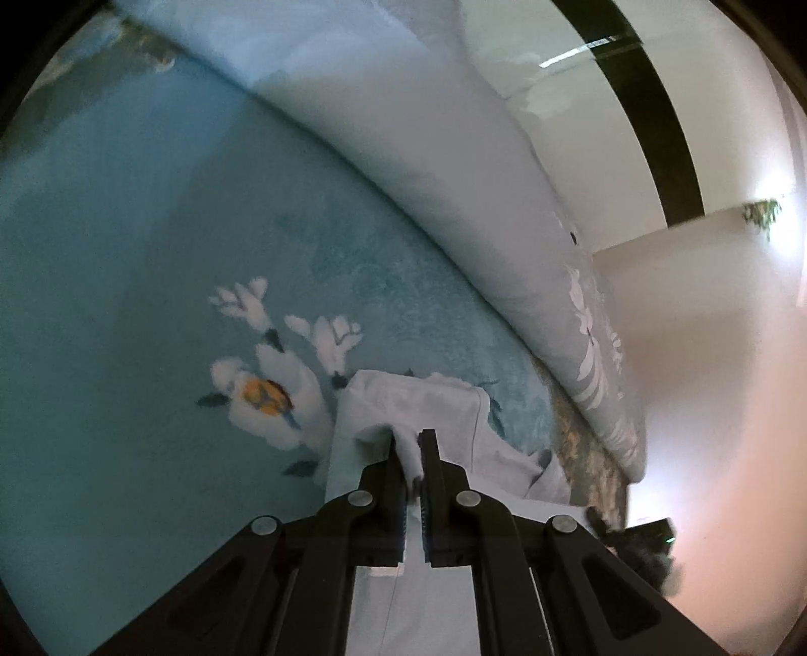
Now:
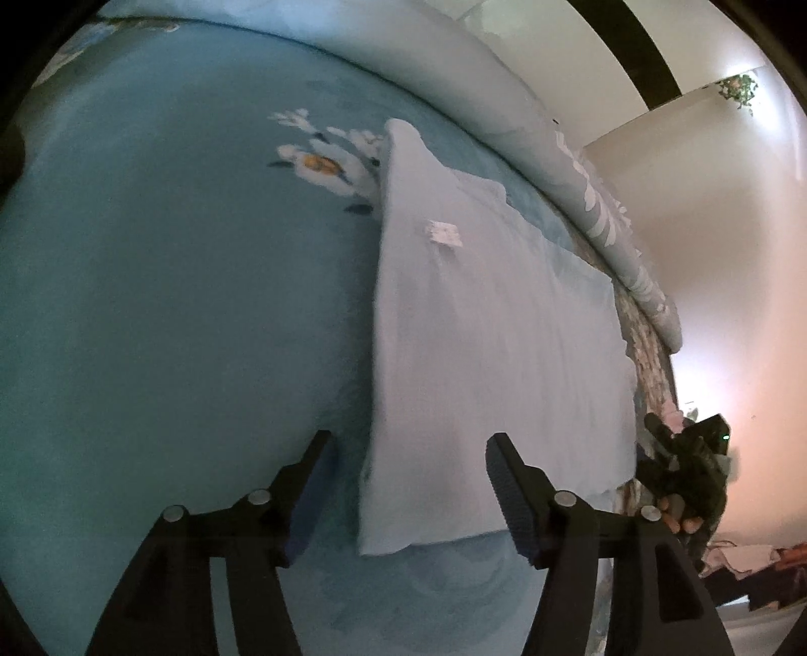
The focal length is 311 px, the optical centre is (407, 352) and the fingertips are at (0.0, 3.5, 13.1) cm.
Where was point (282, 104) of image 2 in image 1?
[235, 270]
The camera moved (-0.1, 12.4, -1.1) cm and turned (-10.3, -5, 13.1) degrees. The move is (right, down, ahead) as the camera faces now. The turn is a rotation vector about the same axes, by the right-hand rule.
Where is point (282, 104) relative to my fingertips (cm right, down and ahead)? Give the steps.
Match in image 1: (235, 270)
Lens distortion: too large to triangulate
Depth: about 15.2 cm
Right of the camera: about -8.7 cm
Down from the camera: about -17.4 cm
From the fingertips = (right, down, depth) - fingertips = (-8.7, -17.4, 15.2) - (0.0, 3.5, 13.1) = (-8.7, -20.9, 2.1) cm
Between the fingers? no
